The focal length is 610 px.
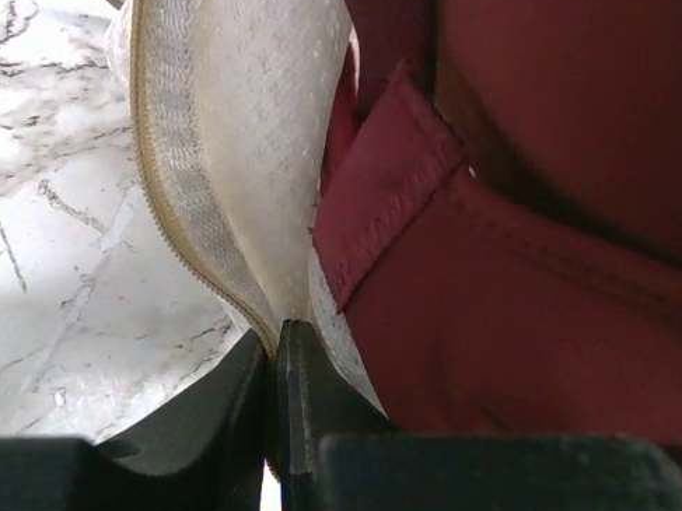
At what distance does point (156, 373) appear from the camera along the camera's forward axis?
0.21 m

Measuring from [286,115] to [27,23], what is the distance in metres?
0.12

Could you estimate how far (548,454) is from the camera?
3.4cm

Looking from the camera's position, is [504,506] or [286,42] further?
[286,42]

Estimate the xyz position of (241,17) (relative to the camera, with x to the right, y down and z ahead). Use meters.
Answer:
(-0.021, -0.050, 0.126)

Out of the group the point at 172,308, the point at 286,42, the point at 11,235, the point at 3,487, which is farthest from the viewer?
the point at 172,308

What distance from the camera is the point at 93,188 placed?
0.20 m

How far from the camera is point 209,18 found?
128 mm

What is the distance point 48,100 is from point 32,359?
8.3 cm

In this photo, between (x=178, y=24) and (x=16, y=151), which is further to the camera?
(x=16, y=151)

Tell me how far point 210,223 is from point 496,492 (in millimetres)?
110

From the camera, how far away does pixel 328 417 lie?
8.5 centimetres

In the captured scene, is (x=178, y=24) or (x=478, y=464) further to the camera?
(x=178, y=24)

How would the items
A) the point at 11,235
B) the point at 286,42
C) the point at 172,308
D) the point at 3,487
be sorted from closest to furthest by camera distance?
the point at 3,487, the point at 286,42, the point at 11,235, the point at 172,308

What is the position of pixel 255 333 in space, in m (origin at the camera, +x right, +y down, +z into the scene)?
(-0.018, 0.017, 0.129)

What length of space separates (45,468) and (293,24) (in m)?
0.11

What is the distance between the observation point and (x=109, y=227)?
0.20m

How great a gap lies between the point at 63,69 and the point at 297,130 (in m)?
0.11

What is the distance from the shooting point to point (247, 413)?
0.09 m

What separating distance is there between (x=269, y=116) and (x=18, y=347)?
0.382 feet

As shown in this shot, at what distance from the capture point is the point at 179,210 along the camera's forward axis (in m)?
0.14

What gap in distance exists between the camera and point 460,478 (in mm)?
33

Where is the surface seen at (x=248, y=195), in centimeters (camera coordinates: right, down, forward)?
(-2.0, -1.3, 12.9)
